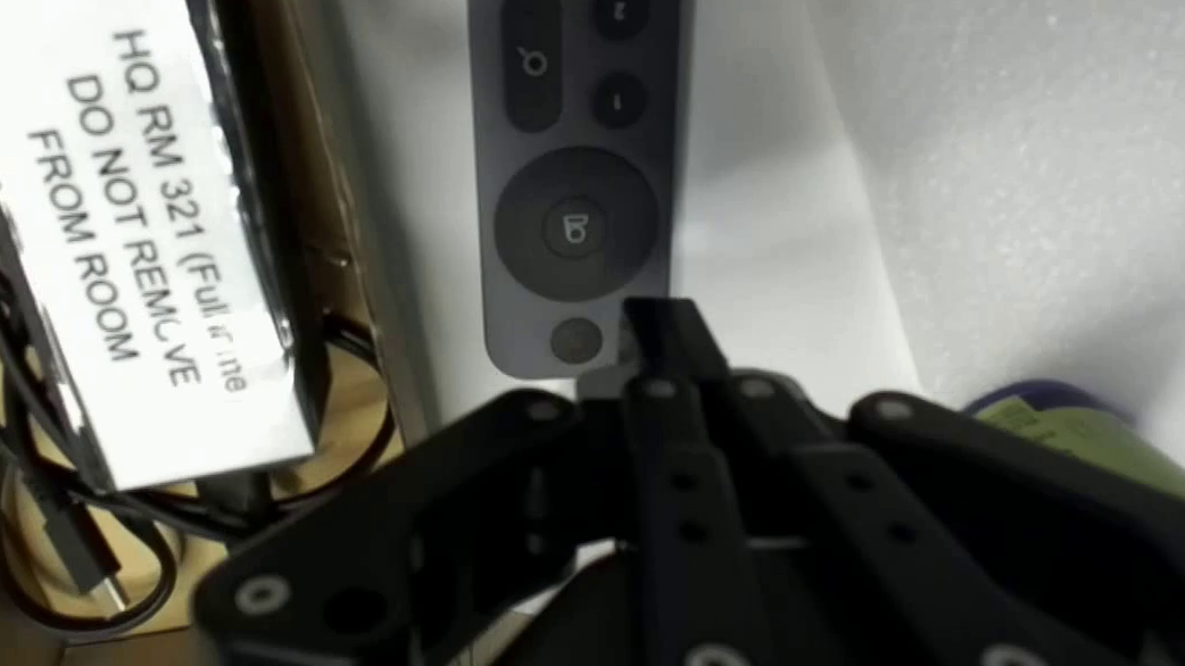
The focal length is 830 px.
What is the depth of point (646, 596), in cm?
7.7
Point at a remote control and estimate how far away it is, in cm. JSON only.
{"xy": [580, 115], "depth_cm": 18.8}
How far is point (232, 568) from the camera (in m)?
0.089
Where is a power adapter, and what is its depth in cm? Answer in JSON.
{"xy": [112, 190], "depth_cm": 14.3}
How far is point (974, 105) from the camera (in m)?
0.188
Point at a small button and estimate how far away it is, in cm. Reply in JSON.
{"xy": [577, 342], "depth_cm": 20.9}
